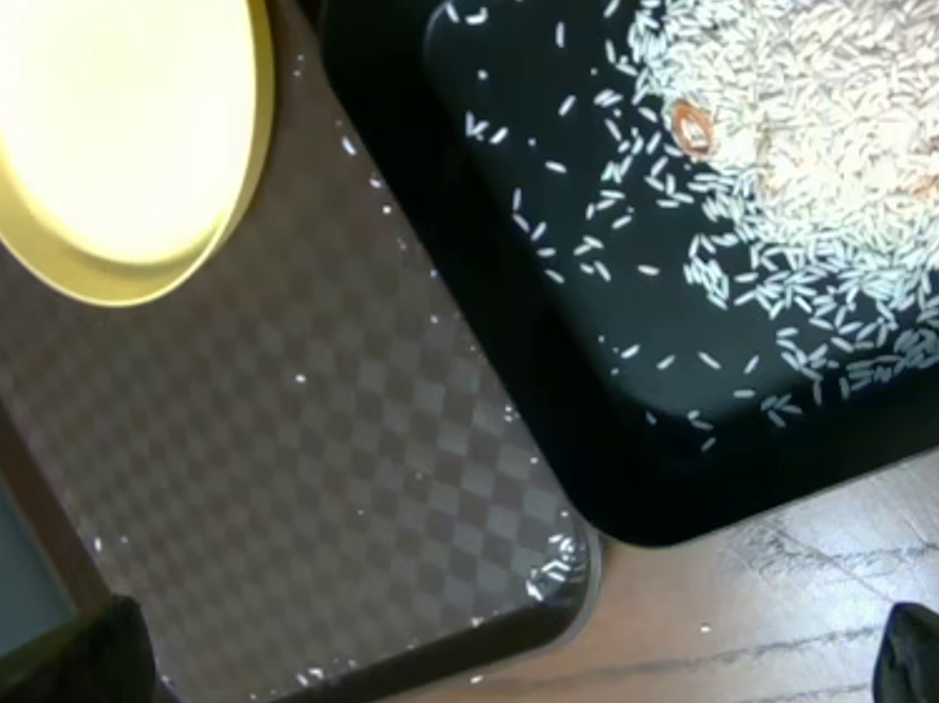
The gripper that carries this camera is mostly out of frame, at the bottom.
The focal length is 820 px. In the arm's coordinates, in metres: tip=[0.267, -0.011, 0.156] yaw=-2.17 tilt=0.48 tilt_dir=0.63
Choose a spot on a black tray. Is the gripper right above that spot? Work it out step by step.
Black tray: at (657, 489)
Where the gripper would land: (756, 357)
Error right in the image ≈ -0.024 m
Error up in the image ≈ -0.043 m
Image right, in the arm's axes = (cos(yaw), sin(yaw)) = (cos(-2.17), sin(-2.17)) = (-0.564, -0.826)
Image up, in the arm's axes = (-sin(yaw), cos(yaw)) = (0.826, -0.564)
Move = error right × image right + error up × image up = -0.024 × (-0.564, -0.826) + (-0.043) × (0.826, -0.564) = (-0.022, 0.044) m
Target = tip + move = (0.267, -0.011) + (-0.022, 0.044) = (0.245, 0.033) m
Length of the move = √((-0.022)² + 0.044²) = 0.049 m
Lined up (within 0.02 m)? 0.049 ≥ 0.02, so no
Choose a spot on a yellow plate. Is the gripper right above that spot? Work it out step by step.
Yellow plate: at (96, 23)
Where the gripper would land: (756, 357)
Error right in the image ≈ -0.260 m
Error up in the image ≈ 0.107 m
Image right, in the arm's axes = (cos(yaw), sin(yaw)) = (cos(-2.17), sin(-2.17)) = (-0.564, -0.826)
Image up, in the arm's axes = (-sin(yaw), cos(yaw)) = (0.826, -0.564)
Move = error right × image right + error up × image up = -0.260 × (-0.564, -0.826) + 0.107 × (0.826, -0.564) = (0.235, 0.154) m
Target = tip + move = (0.267, -0.011) + (0.235, 0.154) = (0.502, 0.143) m
Length of the move = √(0.235² + 0.154²) = 0.281 m
Lined up (within 0.02 m)? 0.281 ≥ 0.02, so no
